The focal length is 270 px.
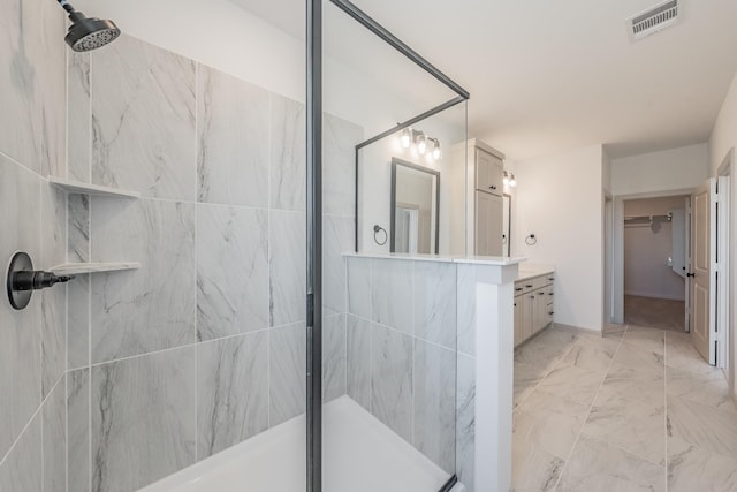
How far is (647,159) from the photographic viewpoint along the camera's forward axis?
3953 millimetres

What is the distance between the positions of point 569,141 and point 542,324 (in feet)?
7.86

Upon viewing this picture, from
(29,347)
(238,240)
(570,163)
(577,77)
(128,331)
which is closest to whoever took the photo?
(29,347)

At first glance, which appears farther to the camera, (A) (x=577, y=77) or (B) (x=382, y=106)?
(A) (x=577, y=77)

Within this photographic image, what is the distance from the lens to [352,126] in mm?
1253

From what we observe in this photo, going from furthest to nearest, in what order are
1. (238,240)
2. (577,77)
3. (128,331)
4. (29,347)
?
(577,77), (238,240), (128,331), (29,347)

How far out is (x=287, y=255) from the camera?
156 cm

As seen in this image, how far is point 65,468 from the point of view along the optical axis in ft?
3.23

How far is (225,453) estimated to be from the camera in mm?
1350

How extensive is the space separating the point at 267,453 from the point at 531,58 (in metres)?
2.96

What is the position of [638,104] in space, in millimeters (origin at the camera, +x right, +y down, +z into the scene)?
(2534, -1329, 2578)

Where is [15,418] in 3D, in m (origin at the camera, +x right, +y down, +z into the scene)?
(-0.78, 0.38, 0.61)

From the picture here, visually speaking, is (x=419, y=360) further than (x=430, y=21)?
No

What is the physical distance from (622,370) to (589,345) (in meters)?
0.69

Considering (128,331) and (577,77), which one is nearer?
(128,331)

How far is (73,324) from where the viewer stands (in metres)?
1.03

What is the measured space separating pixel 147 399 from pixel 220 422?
0.35 meters

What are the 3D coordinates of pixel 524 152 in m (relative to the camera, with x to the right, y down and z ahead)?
(2.27, -1.36, 4.00)

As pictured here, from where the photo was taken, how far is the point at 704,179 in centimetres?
356

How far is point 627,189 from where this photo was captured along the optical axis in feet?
13.5

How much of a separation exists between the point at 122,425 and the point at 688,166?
6114mm

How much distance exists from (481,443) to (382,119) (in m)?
1.63

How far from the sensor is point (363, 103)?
1.35 meters
